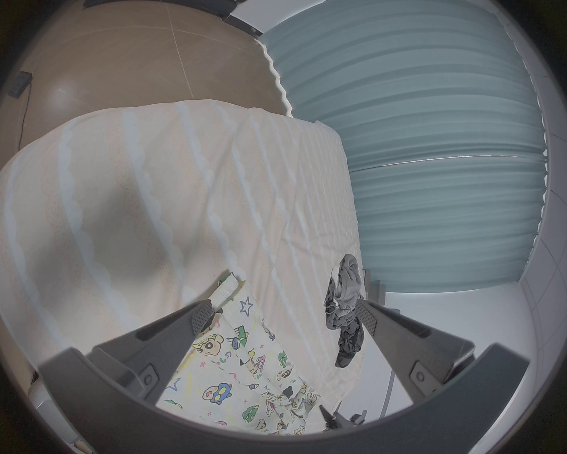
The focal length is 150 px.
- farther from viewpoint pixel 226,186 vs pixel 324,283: pixel 324,283
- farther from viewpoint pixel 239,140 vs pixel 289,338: pixel 289,338
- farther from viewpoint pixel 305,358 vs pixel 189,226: pixel 305,358
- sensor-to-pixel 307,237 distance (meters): 0.420
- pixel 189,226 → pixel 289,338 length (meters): 0.332
